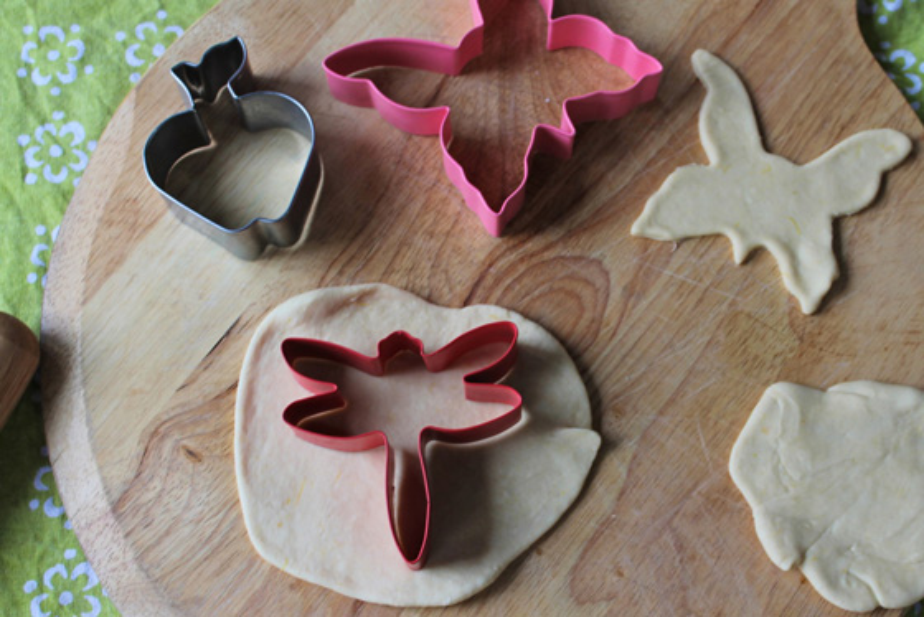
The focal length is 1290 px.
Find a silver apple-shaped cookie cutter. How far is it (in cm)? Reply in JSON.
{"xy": [253, 121], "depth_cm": 54.3}
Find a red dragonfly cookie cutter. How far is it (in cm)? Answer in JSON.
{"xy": [375, 365], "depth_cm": 50.3}
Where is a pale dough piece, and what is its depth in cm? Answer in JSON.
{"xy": [350, 487], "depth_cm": 49.5}
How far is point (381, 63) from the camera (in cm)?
55.5
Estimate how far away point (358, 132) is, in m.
0.55
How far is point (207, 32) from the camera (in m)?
0.55
